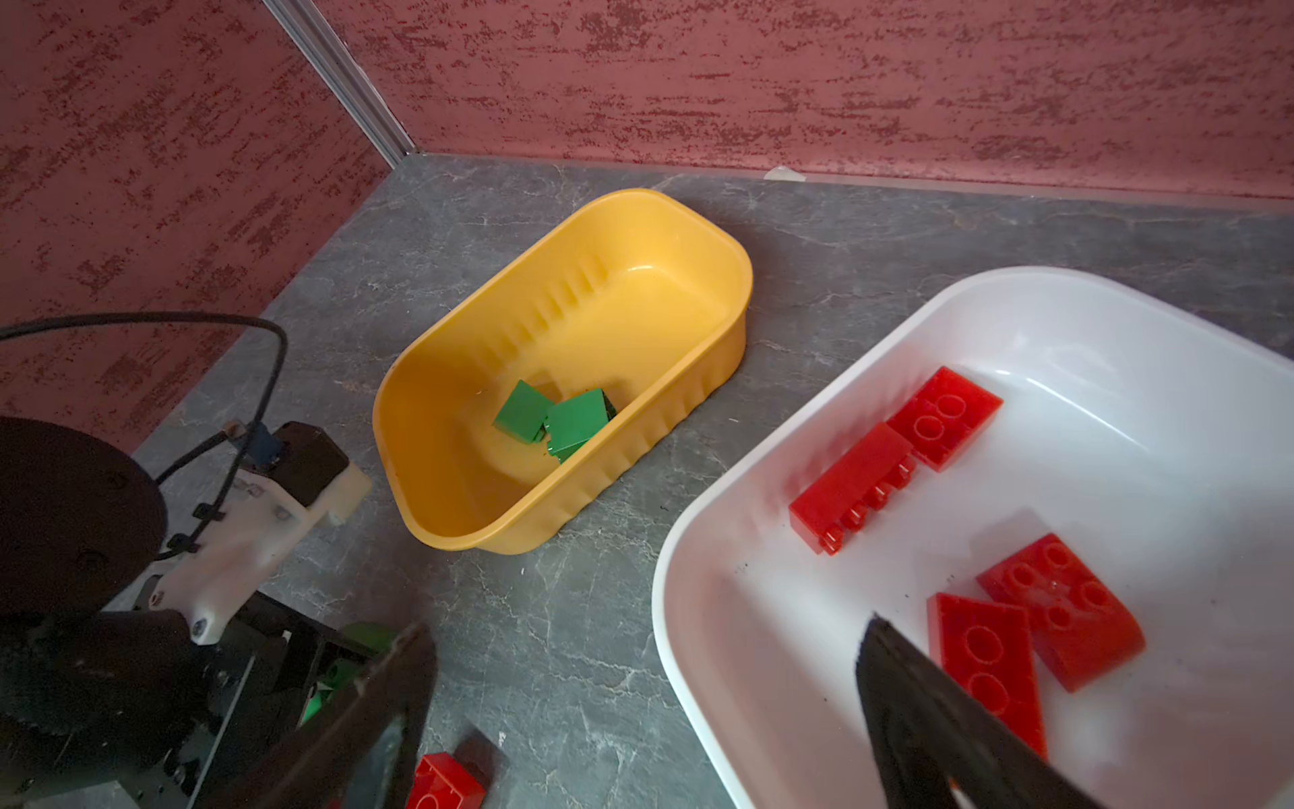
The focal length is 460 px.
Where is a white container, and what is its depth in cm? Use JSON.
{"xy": [1134, 450], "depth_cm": 21.2}
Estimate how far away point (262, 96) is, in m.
0.544
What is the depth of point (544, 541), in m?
0.280
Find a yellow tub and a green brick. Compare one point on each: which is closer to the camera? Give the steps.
Yellow tub: pixel (613, 310), depth ≈ 36.6 cm
Green brick: pixel (523, 414), depth ≈ 31.2 cm
Comparison: 31.2 < 36.6
Answer: green brick
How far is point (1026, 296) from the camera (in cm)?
21.2
